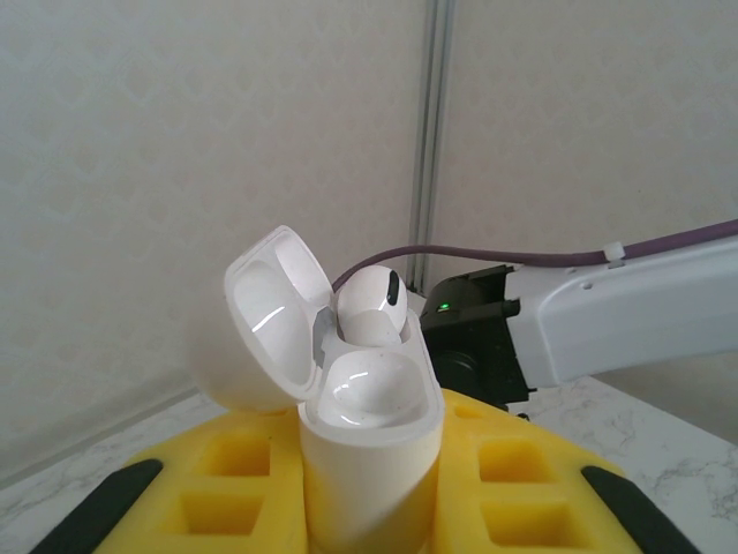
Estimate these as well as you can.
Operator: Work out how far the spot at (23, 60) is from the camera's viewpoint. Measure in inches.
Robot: About 15.7 in
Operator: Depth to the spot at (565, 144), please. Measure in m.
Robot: About 0.688 m
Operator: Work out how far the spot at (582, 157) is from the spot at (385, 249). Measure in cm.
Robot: About 37.3 cm
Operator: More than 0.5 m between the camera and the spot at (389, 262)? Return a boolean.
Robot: True
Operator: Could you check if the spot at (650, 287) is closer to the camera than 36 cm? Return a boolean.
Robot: True
